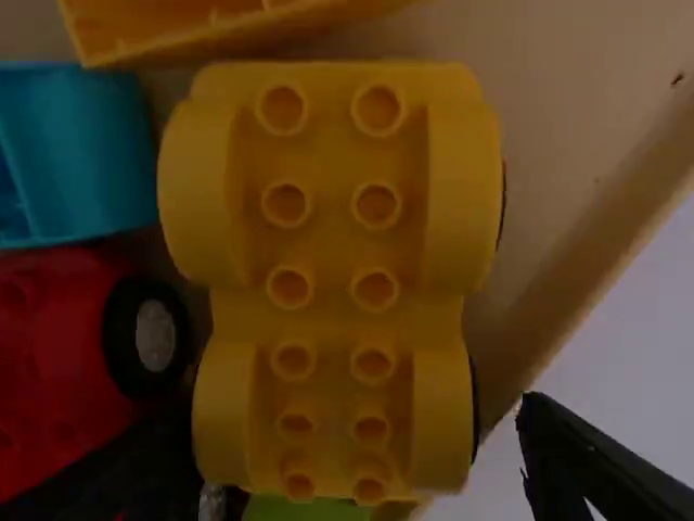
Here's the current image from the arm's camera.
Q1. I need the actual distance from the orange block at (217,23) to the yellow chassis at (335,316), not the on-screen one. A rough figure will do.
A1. About 5cm

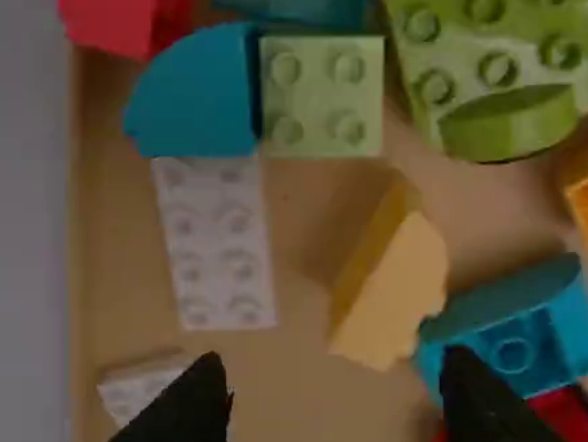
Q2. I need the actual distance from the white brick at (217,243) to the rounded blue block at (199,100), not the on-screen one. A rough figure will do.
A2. About 5cm

